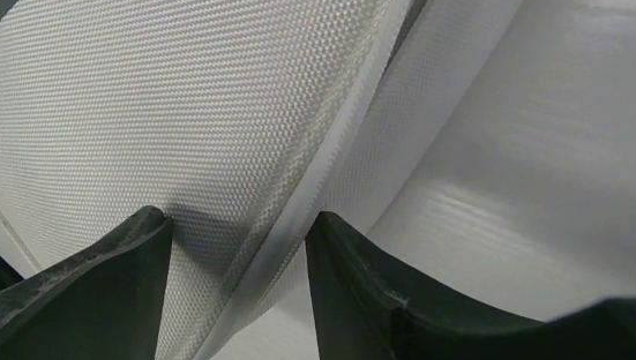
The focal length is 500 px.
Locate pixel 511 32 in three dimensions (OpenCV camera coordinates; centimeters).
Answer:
(6.4, -4.9, 17.4)

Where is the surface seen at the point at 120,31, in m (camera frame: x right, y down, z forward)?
(-0.056, -0.042, 0.133)

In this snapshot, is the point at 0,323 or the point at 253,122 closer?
the point at 0,323

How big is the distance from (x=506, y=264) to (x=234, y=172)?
11.8 centimetres

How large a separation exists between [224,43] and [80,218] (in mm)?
88

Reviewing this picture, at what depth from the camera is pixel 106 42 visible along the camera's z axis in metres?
0.14

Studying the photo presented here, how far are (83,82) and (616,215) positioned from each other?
17.4cm

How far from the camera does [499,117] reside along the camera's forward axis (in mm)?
183

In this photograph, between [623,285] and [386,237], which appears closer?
[623,285]

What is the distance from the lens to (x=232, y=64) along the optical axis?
0.12m

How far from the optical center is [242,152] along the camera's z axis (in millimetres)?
123

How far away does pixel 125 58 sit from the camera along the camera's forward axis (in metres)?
0.14

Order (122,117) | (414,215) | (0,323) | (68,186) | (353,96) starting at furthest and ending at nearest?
(414,215), (68,186), (122,117), (353,96), (0,323)

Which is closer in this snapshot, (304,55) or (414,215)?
(304,55)

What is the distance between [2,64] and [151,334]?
119 millimetres

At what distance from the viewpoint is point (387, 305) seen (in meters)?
0.08

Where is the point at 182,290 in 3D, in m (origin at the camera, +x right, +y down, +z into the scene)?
(-0.040, 0.033, 0.145)

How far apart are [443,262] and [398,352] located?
0.14m

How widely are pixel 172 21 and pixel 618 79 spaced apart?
0.13m

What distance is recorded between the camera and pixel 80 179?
0.16 metres

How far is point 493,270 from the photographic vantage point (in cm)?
19.8

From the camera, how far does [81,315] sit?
7.2 cm

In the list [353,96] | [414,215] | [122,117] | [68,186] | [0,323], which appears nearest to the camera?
[0,323]
